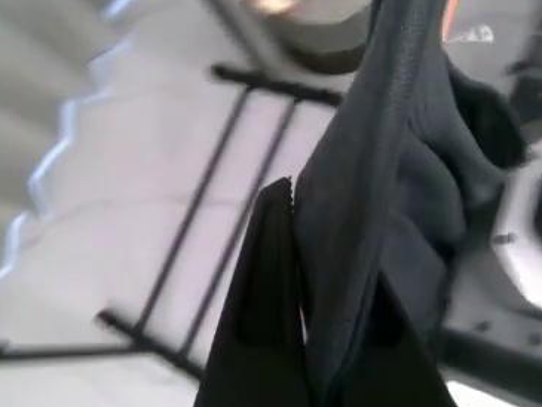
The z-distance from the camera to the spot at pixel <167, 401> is 1.1 metres.
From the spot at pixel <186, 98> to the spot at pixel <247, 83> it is 0.2 metres.
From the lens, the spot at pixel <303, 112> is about 1.2 metres away.
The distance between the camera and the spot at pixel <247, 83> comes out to 1.3 metres.
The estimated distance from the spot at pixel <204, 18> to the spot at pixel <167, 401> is 1.0 metres.
